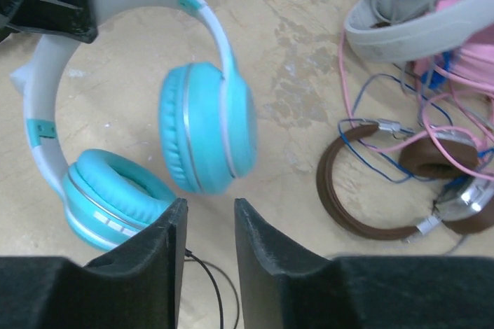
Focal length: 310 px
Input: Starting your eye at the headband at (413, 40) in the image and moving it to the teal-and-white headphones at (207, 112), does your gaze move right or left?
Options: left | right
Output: left
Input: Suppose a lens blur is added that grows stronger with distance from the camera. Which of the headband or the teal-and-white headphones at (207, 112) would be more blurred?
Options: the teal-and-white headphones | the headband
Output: the headband
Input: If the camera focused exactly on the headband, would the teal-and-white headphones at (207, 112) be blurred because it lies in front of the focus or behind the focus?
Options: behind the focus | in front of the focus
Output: in front of the focus
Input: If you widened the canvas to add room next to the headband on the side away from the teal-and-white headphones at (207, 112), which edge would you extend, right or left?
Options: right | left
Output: right
